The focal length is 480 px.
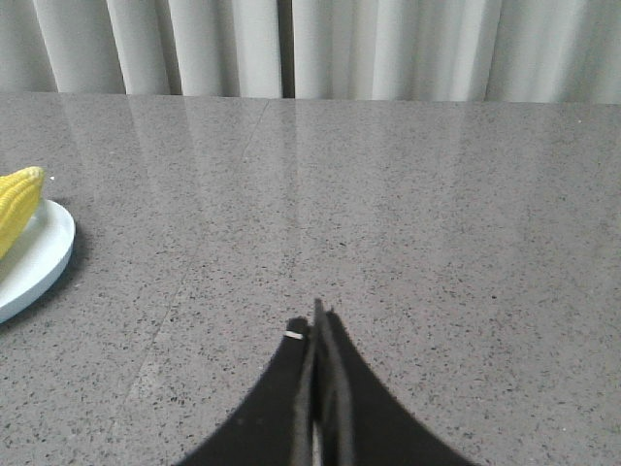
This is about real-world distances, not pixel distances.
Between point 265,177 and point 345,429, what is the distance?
456 mm

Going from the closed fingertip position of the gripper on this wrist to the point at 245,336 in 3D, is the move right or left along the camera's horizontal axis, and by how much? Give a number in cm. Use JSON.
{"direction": "left", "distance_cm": 4.5}

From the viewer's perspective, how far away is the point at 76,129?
628 millimetres

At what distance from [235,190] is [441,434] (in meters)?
0.309

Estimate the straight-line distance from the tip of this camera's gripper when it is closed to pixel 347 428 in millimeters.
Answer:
48

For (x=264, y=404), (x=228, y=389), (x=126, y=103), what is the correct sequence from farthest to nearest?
(x=126, y=103) > (x=228, y=389) > (x=264, y=404)

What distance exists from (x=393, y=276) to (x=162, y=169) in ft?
0.970

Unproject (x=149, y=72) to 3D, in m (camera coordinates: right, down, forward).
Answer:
(-0.240, -0.227, 0.732)

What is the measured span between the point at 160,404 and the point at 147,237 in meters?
0.178

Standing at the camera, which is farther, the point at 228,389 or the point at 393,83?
the point at 393,83

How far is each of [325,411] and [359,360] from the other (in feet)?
0.039

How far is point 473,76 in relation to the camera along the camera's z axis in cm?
67.9

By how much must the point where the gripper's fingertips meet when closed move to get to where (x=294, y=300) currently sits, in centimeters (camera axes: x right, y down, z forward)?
(-1.3, 2.6, 23.7)

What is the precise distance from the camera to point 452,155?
55.0cm

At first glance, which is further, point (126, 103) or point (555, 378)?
point (126, 103)

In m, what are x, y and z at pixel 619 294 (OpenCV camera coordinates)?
(0.230, 0.054, 0.355)

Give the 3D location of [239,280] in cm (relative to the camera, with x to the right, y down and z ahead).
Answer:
(-5.3, 4.6, 37.4)

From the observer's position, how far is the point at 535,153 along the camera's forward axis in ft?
1.801

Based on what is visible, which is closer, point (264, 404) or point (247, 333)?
point (264, 404)

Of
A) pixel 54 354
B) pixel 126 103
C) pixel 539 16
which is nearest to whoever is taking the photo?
pixel 54 354

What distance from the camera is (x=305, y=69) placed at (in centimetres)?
70.7

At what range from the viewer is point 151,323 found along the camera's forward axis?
337 millimetres

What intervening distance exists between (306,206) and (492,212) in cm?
17.5

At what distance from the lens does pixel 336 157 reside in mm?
550

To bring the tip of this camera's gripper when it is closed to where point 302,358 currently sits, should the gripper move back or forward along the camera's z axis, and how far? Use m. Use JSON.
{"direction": "back", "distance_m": 0.026}

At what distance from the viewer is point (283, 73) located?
72.0 centimetres

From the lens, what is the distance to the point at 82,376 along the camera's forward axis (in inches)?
11.87
